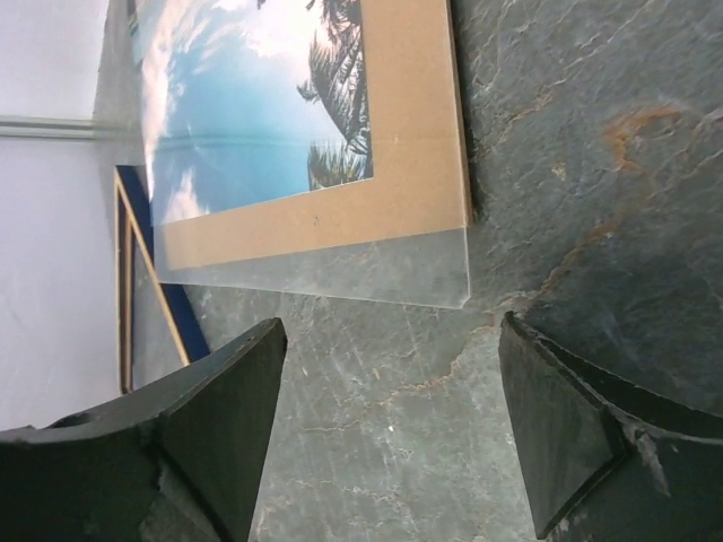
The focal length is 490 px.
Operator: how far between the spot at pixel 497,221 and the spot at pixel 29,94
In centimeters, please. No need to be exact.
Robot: 90 centimeters
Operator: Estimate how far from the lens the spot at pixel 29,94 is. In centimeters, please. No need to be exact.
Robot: 80 centimeters
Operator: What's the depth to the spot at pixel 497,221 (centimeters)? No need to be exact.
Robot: 15 centimeters
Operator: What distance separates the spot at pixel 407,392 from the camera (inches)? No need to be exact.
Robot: 8 inches
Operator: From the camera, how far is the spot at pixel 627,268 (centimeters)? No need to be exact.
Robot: 12 centimeters
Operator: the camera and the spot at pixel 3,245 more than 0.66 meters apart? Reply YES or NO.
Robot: YES
